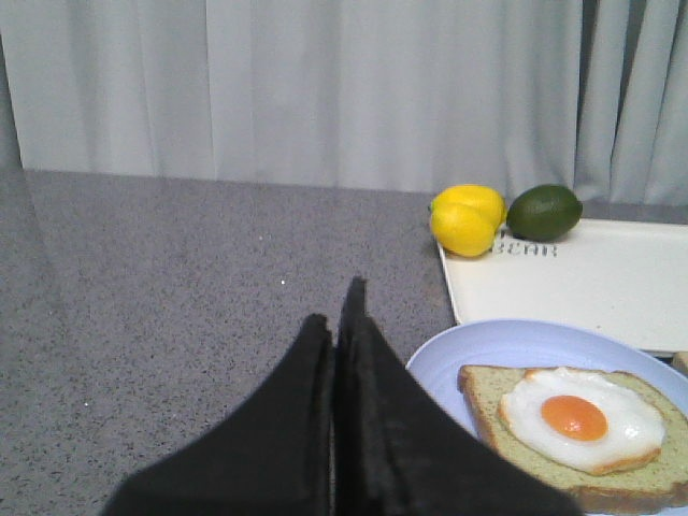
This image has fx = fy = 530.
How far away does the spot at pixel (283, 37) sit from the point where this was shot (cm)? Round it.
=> 70 cm.
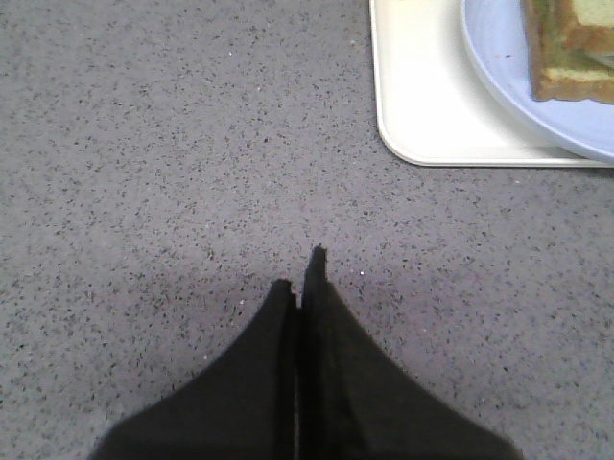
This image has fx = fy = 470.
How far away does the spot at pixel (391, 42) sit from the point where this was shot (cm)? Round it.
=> 37 cm.
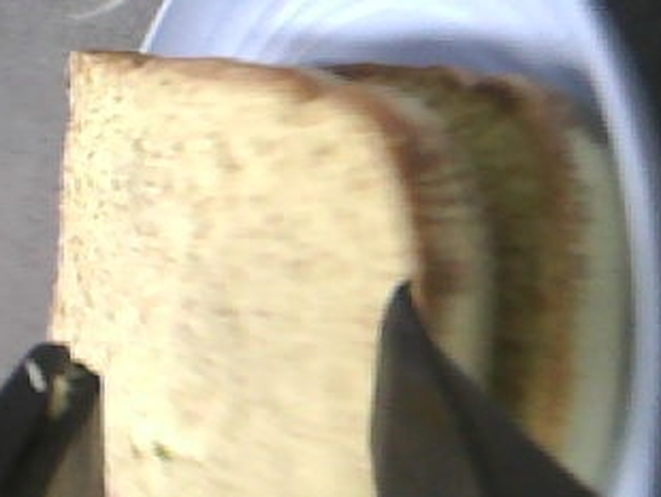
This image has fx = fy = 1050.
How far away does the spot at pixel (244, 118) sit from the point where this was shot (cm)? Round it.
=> 20 cm.
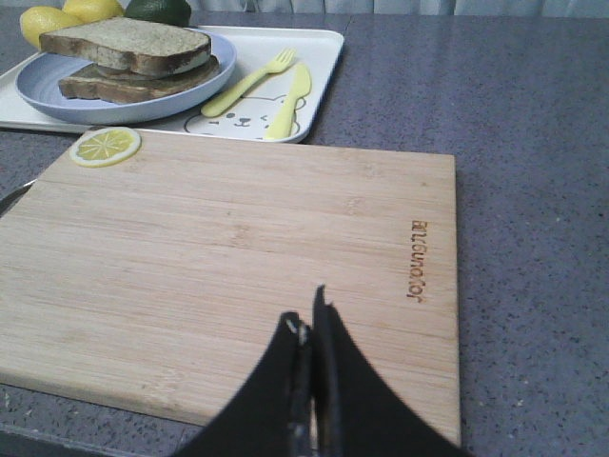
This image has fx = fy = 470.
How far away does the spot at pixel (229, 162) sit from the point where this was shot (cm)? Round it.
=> 39 cm.
